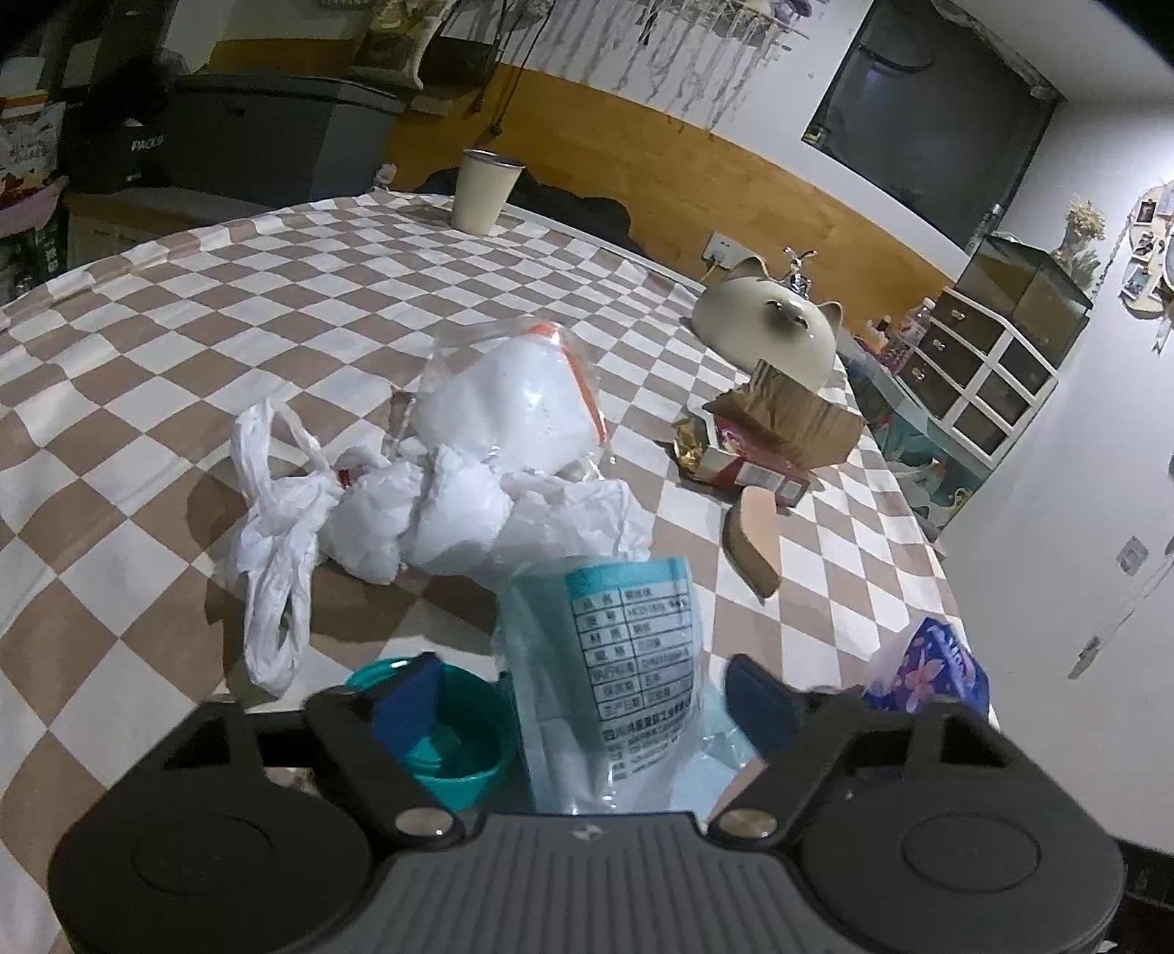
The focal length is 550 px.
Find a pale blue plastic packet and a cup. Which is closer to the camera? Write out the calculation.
Pale blue plastic packet: at (632, 661), depth ≈ 12.8 cm
Cup: at (485, 191), depth ≈ 56.5 cm
Depths: 12.8 < 56.5
Closer: pale blue plastic packet
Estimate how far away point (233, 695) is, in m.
0.133
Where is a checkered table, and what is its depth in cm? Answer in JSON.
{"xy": [147, 309], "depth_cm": 24.7}
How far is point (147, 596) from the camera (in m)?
0.139
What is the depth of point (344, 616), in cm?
17.0
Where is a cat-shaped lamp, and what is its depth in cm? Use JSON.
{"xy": [771, 331], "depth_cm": 53.9}
